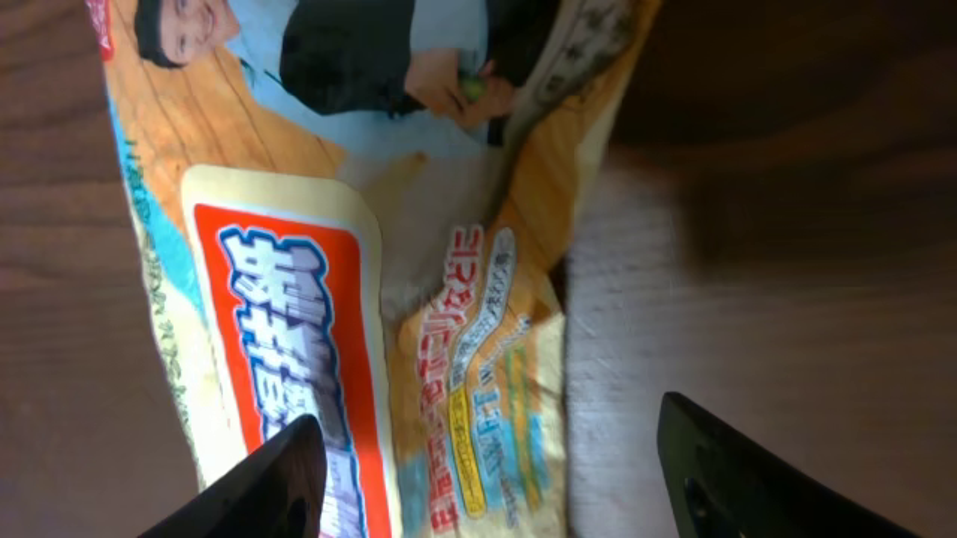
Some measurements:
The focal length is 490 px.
(1) The packet right of the gripper?
Solution: no
(2) What vertical correction in the tool frame aligns the tool tip with the packet in cm? A rough figure will do.
Solution: Moving 4 cm up aligns it.
